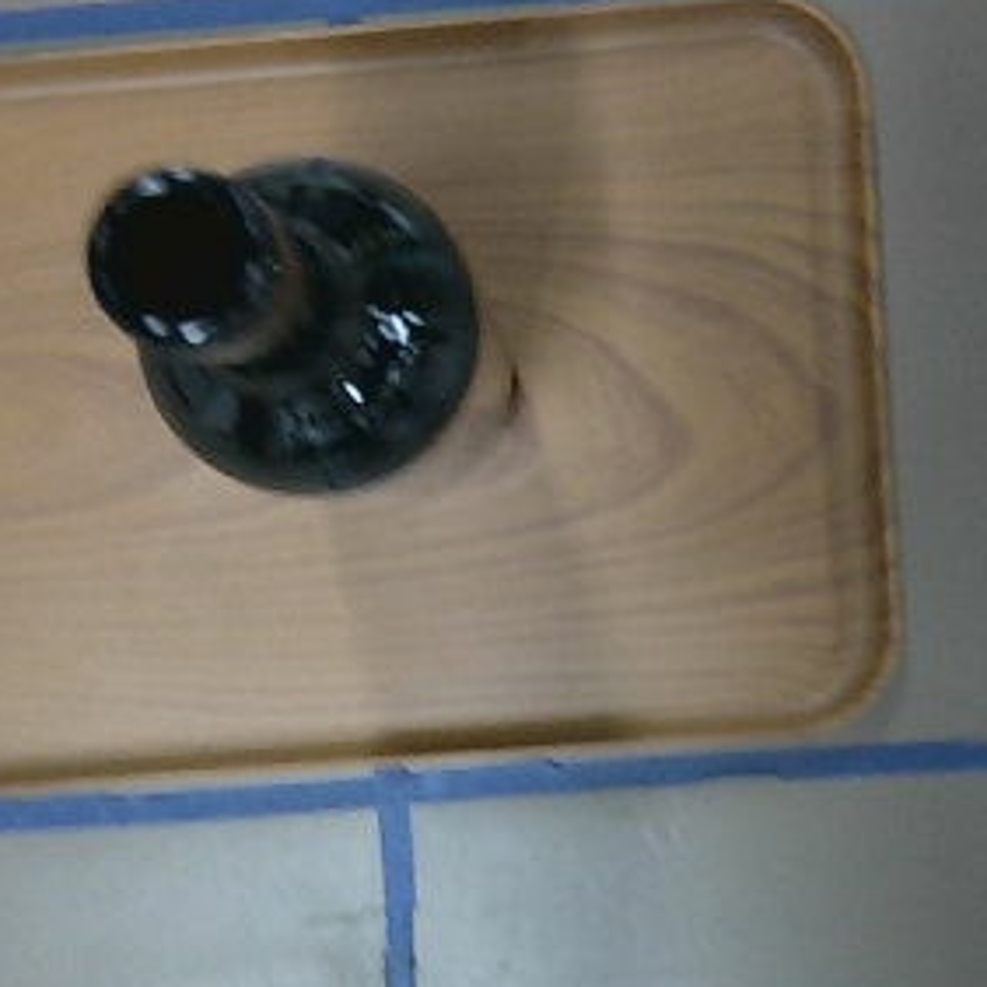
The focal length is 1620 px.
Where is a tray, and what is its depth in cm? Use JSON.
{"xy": [659, 561], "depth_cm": 49.3}
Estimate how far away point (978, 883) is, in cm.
49.5
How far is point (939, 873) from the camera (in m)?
0.496
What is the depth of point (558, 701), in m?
0.496
